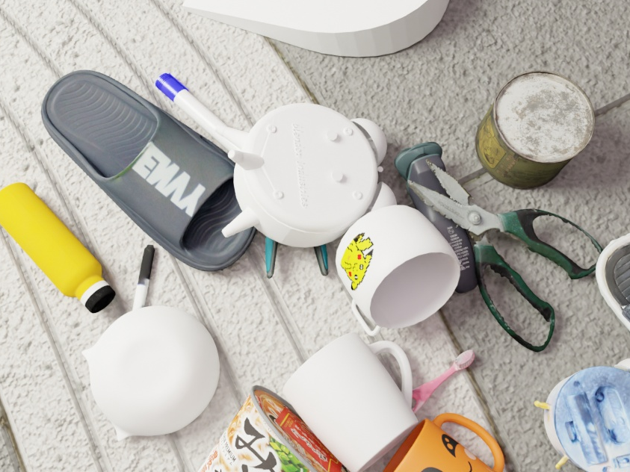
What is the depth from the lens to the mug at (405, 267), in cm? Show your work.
Edge pixels: (337, 268), (460, 268)
True span across the view ≈ 10.8 cm
Span in the image = 460 − 337 = 123 px
Focal length ≈ 690 px
Distance = focal length × true span ÷ span in the image = 690 × 10.8 ÷ 123 = 60.6 cm
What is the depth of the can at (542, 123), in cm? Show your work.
Edge pixels: (578, 86), (490, 175)
True span across the view ≈ 11.7 cm
Span in the image = √((578 − 490)² + (175 − 86)²) = 125 px
Distance = focal length × true span ÷ span in the image = 690 × 11.7 ÷ 125 = 64.6 cm
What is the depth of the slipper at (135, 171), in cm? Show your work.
Edge pixels: (64, 76), (243, 255)
True span across the view ≈ 23.9 cm
Span in the image = √((243 − 64)² + (255 − 76)²) = 253 px
Distance = focal length × true span ÷ span in the image = 690 × 23.9 ÷ 253 = 65.2 cm
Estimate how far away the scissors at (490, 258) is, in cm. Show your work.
Edge pixels: (409, 178), (572, 278)
True span across the view ≈ 17.1 cm
Span in the image = √((572 − 409)² + (278 − 178)²) = 191 px
Distance = focal length × true span ÷ span in the image = 690 × 17.1 ÷ 191 = 61.8 cm
